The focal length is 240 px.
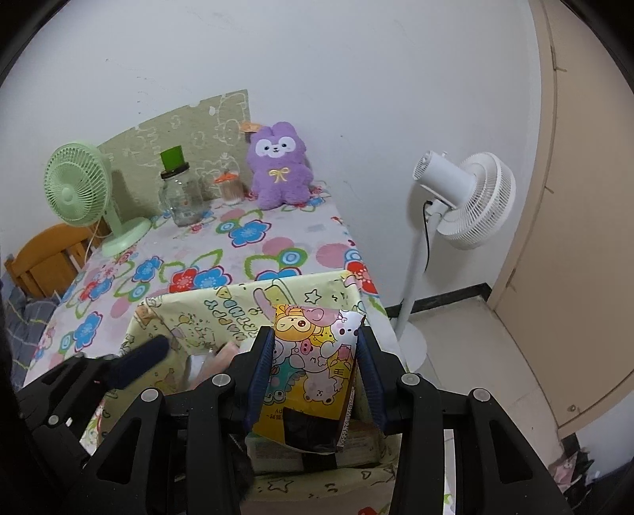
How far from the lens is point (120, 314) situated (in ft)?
1.006

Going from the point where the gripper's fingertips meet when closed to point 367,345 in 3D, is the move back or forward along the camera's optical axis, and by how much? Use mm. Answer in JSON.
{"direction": "back", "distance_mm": 30}

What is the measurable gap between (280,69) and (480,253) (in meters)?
1.045

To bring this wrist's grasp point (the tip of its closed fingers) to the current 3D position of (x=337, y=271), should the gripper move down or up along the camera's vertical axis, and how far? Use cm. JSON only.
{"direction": "up", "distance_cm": 3.6}

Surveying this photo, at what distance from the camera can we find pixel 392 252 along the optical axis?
0.842 m

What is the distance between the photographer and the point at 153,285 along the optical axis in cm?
35.5

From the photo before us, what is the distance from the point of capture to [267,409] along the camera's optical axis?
101mm

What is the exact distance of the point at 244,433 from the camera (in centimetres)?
6.4

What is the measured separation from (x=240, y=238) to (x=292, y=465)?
1.290 ft

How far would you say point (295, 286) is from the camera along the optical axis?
0.623ft

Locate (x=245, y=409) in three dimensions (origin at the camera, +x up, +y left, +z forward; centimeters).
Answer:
(-4.4, 2.2, 6.7)

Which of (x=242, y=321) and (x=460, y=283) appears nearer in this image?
(x=242, y=321)

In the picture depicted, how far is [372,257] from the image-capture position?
0.841m

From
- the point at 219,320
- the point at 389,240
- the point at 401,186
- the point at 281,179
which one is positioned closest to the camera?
the point at 219,320

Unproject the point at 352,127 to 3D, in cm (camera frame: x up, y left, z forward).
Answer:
(37.9, -9.9, 55.6)

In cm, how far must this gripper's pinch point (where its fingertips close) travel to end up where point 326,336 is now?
1.6

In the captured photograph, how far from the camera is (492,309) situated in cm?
107.2

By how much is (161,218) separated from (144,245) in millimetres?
144

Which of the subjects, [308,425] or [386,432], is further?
[308,425]

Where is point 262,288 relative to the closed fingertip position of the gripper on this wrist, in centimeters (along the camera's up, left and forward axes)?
(2.3, 4.2, 5.9)

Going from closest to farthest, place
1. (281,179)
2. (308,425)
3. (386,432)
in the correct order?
(386,432) < (308,425) < (281,179)

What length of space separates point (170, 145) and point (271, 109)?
0.280 meters

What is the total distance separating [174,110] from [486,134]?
0.951 metres

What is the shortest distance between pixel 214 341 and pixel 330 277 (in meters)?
0.128

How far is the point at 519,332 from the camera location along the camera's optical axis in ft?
2.847

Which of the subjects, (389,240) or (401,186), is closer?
(401,186)

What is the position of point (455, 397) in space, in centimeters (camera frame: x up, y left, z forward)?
(-4.5, -5.0, 6.8)
